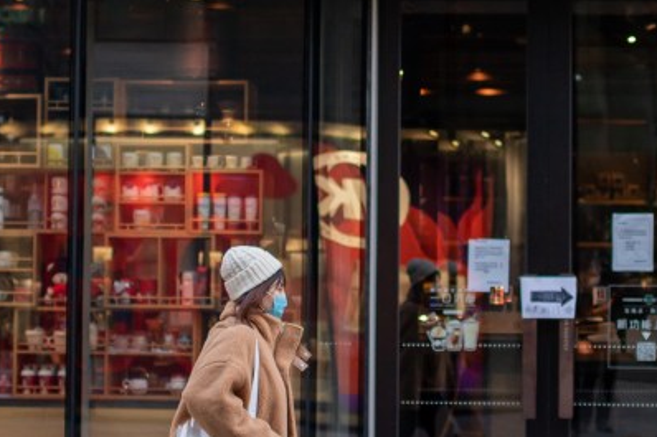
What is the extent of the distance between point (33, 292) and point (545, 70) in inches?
129

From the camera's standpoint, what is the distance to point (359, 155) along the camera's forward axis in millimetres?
10238

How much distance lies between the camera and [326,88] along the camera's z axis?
33.8 feet

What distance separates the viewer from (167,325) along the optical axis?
10.4 meters

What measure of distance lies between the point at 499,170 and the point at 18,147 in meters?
2.84

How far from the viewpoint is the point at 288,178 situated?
1028 cm

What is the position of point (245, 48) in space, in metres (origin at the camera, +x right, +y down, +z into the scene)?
(-0.49, -1.00, 10.37)

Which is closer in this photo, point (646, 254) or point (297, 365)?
point (297, 365)

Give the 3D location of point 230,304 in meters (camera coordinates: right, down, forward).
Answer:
(-0.39, 0.34, 6.92)

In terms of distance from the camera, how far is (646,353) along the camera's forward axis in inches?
395

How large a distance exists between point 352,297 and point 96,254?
1.54 m

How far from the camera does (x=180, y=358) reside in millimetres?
10390

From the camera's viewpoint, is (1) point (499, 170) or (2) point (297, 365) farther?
(1) point (499, 170)

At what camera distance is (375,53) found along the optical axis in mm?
10257

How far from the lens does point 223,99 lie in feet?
34.1

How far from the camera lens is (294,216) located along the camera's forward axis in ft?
33.7

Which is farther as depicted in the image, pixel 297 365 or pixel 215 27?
pixel 215 27

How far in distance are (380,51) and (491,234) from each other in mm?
1247

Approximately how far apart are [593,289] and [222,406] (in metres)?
4.04

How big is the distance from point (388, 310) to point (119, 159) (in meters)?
1.83

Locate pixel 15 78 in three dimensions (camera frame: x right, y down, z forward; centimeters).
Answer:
(-185, -83, 1049)
